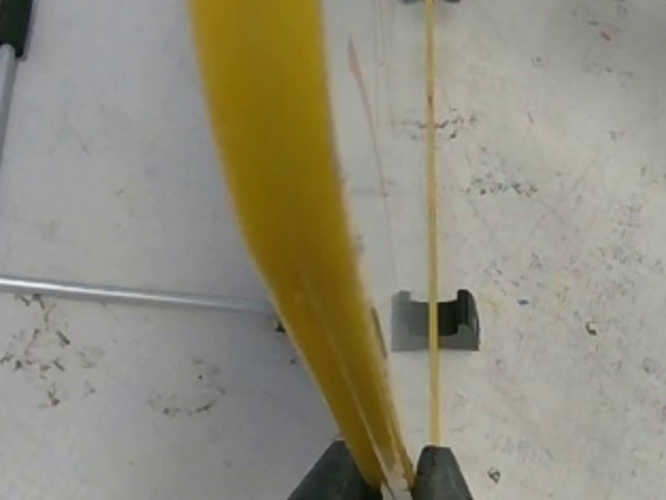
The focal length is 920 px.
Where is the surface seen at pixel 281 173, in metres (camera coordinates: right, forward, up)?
(-0.003, 0.062, 0.005)

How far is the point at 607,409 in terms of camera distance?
34.9 cm

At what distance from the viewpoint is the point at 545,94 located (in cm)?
40.4

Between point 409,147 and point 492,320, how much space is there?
7.5 cm

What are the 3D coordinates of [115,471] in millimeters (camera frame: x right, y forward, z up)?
(-67, 288, -69)

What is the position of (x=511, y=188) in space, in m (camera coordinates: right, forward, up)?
(0.074, 0.378, 0.025)

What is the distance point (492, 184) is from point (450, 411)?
100 millimetres

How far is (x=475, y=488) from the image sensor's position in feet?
1.048

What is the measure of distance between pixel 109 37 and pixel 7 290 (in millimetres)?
104

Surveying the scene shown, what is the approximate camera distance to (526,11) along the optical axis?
0.420 metres

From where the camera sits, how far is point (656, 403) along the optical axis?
356 millimetres

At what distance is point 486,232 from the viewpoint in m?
0.365

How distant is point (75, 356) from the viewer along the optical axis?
0.299 meters

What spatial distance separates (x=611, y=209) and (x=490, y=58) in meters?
0.083

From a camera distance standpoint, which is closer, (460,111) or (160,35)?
(160,35)

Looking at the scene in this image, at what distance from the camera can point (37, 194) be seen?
31.8 cm

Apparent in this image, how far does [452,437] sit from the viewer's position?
32.5cm

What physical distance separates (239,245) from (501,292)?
102mm

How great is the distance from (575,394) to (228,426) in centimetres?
13.5
